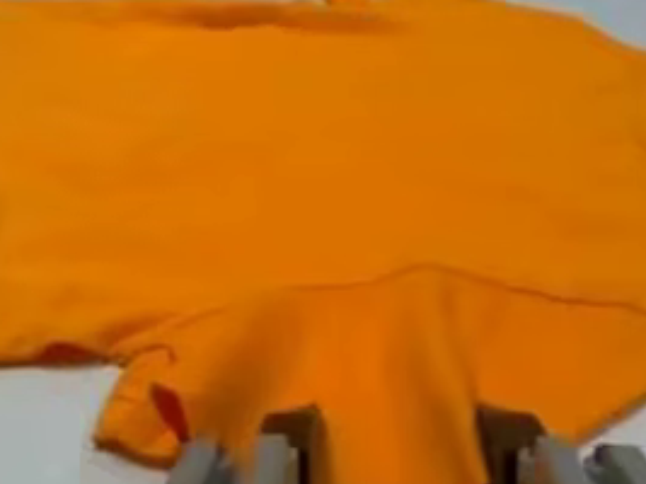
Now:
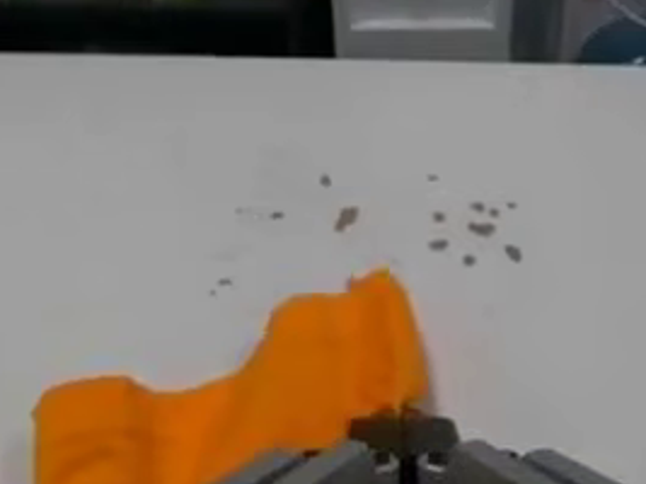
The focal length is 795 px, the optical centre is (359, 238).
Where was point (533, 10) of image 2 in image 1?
hidden
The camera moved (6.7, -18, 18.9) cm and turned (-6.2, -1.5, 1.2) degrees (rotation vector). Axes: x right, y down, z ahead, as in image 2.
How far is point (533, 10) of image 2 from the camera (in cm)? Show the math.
Match in image 1: hidden, so can't triangulate
Depth by eye ≈ 161.7 cm
